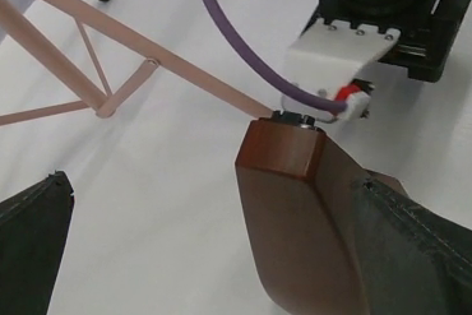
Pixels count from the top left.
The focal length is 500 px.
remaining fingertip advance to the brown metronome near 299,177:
4.2 cm
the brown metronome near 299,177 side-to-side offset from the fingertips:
3.5 cm right
